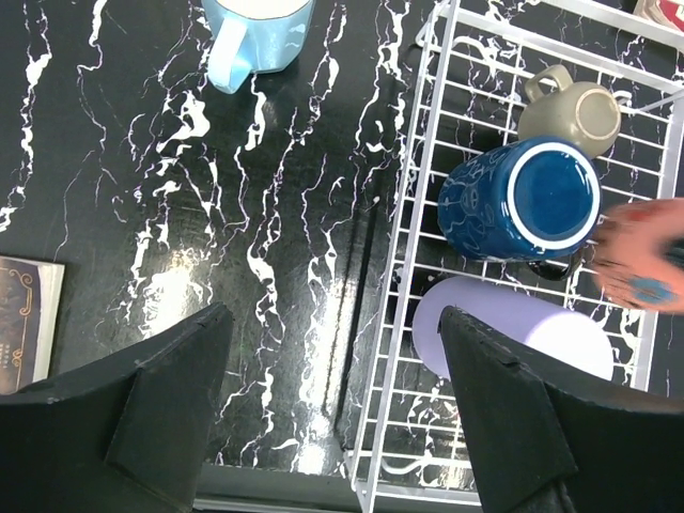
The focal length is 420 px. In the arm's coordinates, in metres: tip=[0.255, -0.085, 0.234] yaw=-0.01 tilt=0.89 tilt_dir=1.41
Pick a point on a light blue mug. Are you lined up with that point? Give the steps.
Light blue mug: pixel (260, 34)
Spot straight below the gripper: (292, 284)
Gap right in the image: about -0.031 m
Gap up in the image: about 0.172 m
Image right, in the arm's axes = (cos(yaw), sin(yaw)) = (cos(-0.01), sin(-0.01)) = (1.000, -0.010)
Image up, in the arm's axes = (-sin(yaw), cos(yaw)) = (0.010, 1.000)
Move = gap right * image right + gap up * image up = -0.031 * (1.000, -0.010) + 0.172 * (0.010, 1.000) = (-0.029, 0.172) m
Target = tip + move = (0.255, -0.085) + (-0.029, 0.172) = (0.226, 0.087) m
Distance to move = sqrt((-0.029)^2 + 0.172^2) = 0.174 m
Lined up (within 0.02 m)? 0.174 >= 0.02, so no
